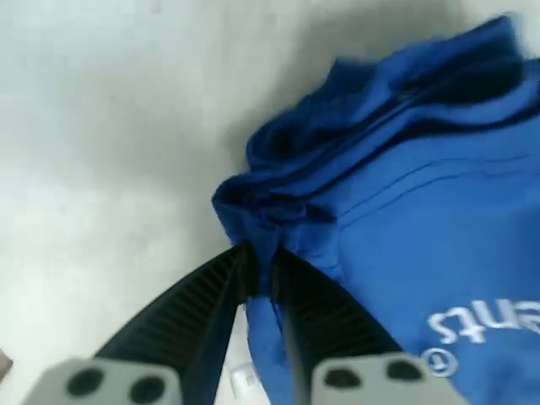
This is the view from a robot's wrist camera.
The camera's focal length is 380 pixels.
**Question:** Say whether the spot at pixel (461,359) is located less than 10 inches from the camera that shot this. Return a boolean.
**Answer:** true

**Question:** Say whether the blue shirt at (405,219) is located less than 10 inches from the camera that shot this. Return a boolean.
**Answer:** true

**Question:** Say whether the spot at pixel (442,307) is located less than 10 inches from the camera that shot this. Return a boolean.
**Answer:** true

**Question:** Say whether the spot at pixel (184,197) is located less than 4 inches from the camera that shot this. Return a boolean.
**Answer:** false

